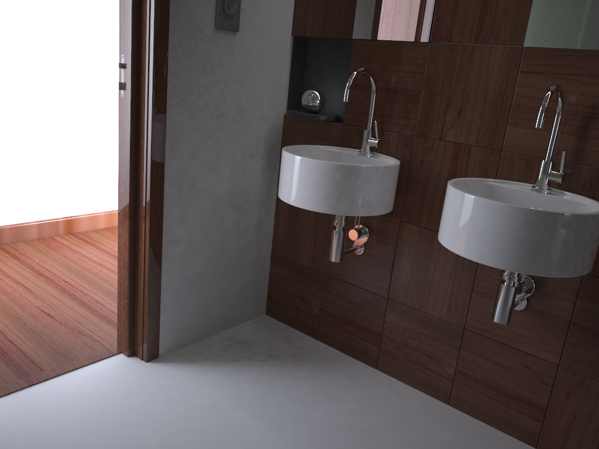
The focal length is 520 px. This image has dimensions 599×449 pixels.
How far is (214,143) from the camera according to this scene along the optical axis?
1981 millimetres

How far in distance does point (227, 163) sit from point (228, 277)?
0.50 m

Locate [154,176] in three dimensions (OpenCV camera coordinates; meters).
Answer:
(-0.51, -0.17, 1.81)

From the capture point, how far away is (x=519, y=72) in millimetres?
1600

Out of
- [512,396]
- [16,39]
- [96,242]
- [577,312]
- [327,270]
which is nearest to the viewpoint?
[577,312]

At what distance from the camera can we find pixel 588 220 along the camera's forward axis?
127 cm

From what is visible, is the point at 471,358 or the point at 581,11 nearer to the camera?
the point at 581,11

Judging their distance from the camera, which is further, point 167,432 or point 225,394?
point 225,394

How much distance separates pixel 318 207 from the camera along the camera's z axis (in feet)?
5.49

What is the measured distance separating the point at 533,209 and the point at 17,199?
2.83 m

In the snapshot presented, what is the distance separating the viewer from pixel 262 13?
2.00 m

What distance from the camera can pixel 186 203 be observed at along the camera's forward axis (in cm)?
195

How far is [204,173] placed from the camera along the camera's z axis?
6.50 feet

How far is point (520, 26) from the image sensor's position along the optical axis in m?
1.58

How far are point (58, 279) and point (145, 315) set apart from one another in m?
0.93

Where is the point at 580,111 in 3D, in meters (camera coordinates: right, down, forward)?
(0.82, -0.33, 1.51)

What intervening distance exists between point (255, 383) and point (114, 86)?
2.25 m

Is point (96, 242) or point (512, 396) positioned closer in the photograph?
point (512, 396)

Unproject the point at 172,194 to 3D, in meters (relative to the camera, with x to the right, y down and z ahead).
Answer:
(-0.46, -0.11, 1.89)

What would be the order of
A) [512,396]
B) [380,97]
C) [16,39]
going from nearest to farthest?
[512,396]
[380,97]
[16,39]

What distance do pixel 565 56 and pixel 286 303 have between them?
1.48 metres

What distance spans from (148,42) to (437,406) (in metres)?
1.63

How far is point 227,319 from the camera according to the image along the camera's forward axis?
230 centimetres
